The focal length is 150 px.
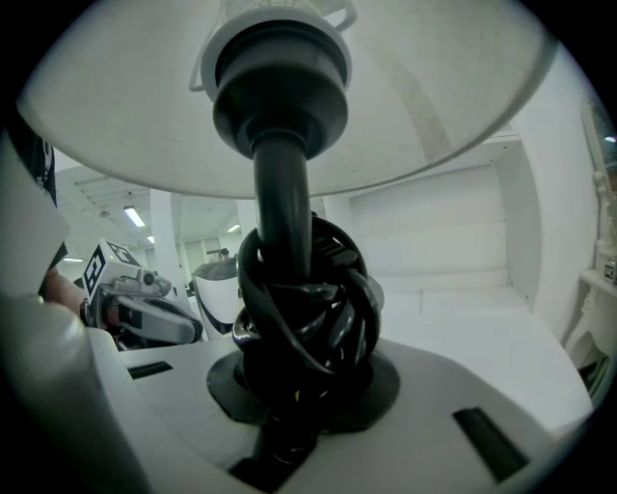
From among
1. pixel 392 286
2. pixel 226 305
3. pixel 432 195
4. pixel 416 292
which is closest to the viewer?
pixel 432 195

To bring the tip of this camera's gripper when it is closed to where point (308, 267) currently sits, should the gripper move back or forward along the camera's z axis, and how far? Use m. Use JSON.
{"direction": "back", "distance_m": 0.032}

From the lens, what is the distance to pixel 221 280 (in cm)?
83.4

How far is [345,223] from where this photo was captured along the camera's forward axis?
0.65 metres

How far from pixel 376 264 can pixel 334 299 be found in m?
0.70

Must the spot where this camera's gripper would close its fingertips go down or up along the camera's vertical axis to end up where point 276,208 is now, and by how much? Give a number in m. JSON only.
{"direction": "up", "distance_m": 0.071}

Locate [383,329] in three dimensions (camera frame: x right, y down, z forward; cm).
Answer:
(24.2, 26.6, 40.9)

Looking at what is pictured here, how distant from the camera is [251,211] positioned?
57.97 inches

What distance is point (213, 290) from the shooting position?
81.9cm

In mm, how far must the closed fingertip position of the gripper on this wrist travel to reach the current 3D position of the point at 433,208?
677

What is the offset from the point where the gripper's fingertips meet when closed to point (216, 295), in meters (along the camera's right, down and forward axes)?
(-0.583, 0.253, 0.709)

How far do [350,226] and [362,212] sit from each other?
0.331ft

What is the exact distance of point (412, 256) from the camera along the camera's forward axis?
0.57m

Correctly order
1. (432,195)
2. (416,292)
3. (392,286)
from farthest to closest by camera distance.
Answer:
(392,286) → (416,292) → (432,195)

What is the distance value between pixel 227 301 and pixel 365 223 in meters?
0.94

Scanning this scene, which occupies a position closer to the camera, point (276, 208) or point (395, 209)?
point (276, 208)

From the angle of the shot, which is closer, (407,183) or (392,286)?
(407,183)

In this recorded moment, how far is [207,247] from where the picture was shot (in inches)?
166.91

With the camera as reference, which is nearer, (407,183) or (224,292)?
(407,183)

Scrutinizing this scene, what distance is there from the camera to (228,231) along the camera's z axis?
4.32m

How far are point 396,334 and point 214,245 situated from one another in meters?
5.29

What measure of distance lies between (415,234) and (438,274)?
0.20 metres

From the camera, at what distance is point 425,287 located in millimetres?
537

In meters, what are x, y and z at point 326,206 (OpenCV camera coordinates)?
(0.067, -0.157, 0.544)

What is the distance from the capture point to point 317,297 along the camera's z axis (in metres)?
0.07

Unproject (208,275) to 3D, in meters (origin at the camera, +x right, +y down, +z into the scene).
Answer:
(-0.670, 0.185, 0.854)

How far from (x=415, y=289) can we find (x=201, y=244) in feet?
17.38
